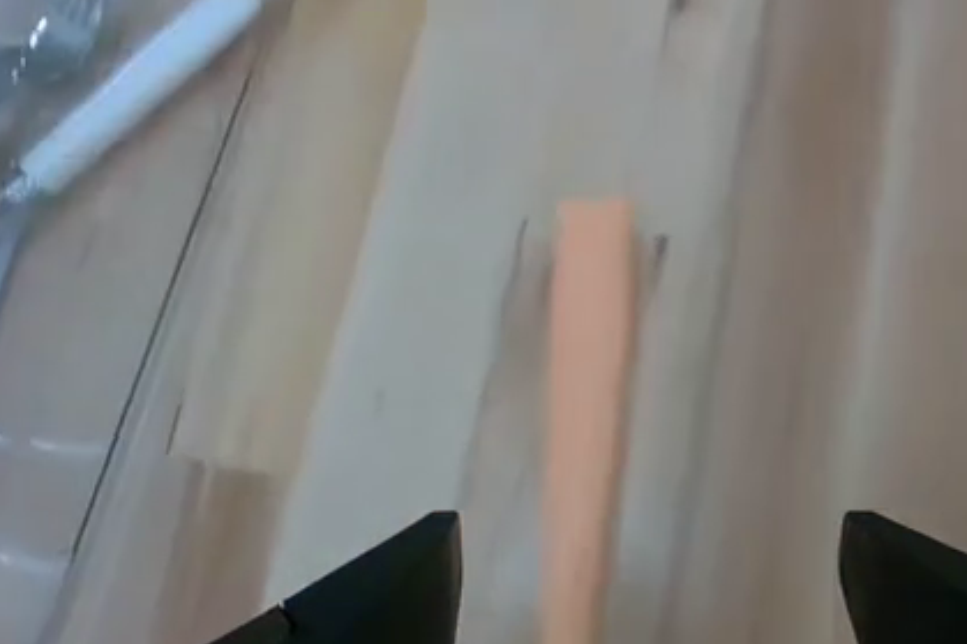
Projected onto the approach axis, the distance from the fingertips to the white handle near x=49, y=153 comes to 0.130 m.
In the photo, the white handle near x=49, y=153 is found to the left of the gripper.
